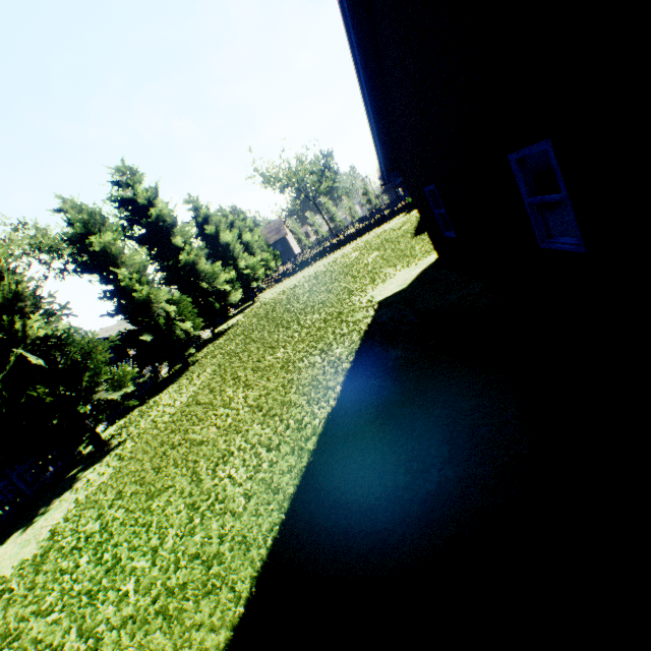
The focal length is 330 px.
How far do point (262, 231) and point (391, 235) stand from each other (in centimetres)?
5847

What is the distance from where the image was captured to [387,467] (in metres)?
4.04

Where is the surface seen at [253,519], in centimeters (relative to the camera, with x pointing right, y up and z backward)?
(-97, -261, -439)

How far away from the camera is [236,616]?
325cm

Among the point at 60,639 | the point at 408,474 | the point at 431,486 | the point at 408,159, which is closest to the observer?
the point at 431,486

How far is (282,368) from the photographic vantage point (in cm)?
964

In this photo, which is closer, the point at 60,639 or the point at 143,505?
the point at 60,639

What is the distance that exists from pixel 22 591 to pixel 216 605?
5.27 m

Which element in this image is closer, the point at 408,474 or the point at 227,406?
the point at 408,474

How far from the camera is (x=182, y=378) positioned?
648 inches

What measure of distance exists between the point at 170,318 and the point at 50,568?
43.8 ft

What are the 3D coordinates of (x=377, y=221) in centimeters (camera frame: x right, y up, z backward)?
(578, 1150, -3591)

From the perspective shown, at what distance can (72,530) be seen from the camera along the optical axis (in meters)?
7.12

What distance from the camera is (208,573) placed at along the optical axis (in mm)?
4012

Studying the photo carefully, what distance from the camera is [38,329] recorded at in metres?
12.0

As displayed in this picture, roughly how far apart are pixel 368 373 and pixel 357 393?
70 cm

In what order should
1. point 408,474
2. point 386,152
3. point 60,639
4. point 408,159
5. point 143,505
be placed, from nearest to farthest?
point 408,474 → point 60,639 → point 143,505 → point 408,159 → point 386,152

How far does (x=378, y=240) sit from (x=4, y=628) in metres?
25.9

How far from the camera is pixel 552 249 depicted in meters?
5.17

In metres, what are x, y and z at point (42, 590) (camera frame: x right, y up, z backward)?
(-4.93, -4.61, -5.67)

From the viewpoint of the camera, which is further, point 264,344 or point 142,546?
point 264,344

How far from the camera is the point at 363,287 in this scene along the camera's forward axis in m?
13.7

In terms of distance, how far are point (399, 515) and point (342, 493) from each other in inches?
34.8
